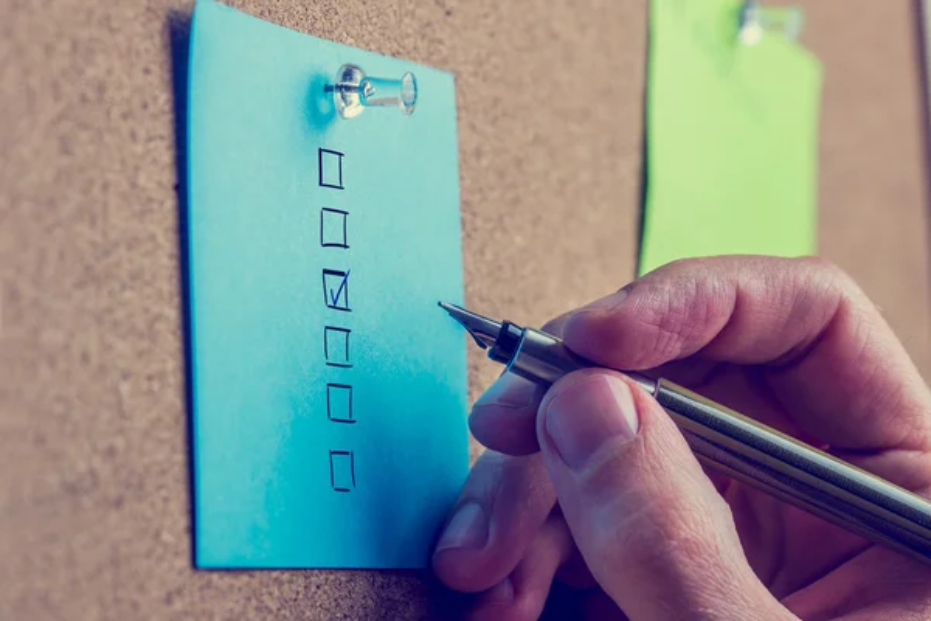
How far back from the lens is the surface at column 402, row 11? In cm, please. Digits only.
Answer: 36
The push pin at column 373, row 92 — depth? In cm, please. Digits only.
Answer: 34
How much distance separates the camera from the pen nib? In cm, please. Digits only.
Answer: 33
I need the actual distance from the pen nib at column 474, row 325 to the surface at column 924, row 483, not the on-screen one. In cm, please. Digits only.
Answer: 12
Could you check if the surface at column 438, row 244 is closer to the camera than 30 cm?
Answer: no
